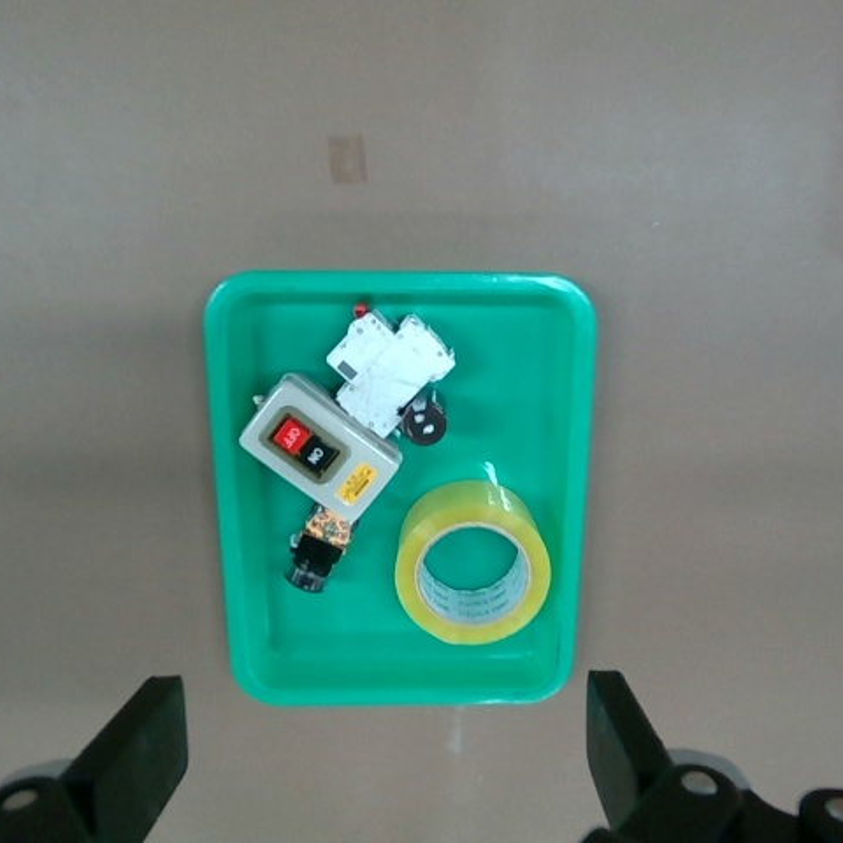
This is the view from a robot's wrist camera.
Compute the lateral displacement of the tape at pixel (x=459, y=615) from the center of the fingertips. No need to be exact. 30 millimetres right
In this picture, the tray at pixel (x=343, y=645) is left of the gripper or right? left
Determine if the end effector, advanced 200 millimetres along its pointing direction, would still be short of the tape at pixel (x=459, y=615). Write 1 for yes and 0 for no. 1
How deep is the tray at pixel (x=343, y=645) relative to the fingertips, in the gripper's pointing direction? No need to be exact. ~375 millimetres
